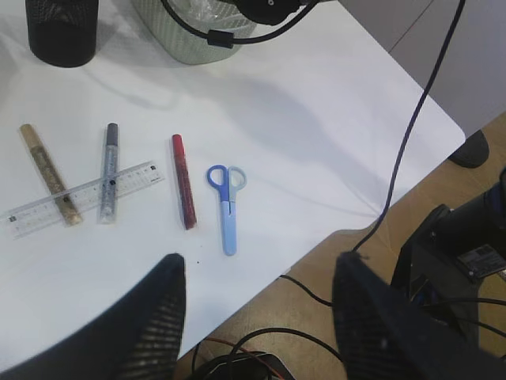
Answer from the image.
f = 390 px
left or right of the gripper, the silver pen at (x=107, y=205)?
left
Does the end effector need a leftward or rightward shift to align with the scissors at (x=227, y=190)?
left
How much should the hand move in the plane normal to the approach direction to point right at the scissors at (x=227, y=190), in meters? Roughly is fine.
left by 0.04 / down by 0.12
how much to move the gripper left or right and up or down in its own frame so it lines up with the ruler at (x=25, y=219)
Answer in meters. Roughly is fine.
left by 0.23 / down by 0.11
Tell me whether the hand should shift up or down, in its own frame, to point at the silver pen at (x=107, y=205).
down
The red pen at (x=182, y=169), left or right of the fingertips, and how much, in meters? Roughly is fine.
left by 0.09
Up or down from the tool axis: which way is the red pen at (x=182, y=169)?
down
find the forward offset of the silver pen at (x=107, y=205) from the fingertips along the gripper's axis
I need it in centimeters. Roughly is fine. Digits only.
28
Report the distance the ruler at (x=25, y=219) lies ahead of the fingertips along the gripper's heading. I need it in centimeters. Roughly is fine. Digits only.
25
